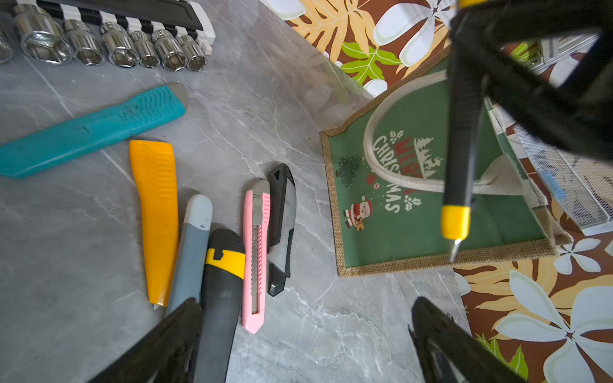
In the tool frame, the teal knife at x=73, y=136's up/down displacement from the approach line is forty-six millimetres up.
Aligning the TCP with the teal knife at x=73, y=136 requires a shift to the left.
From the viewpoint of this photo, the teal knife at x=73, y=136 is one hundred seventy millimetres away.
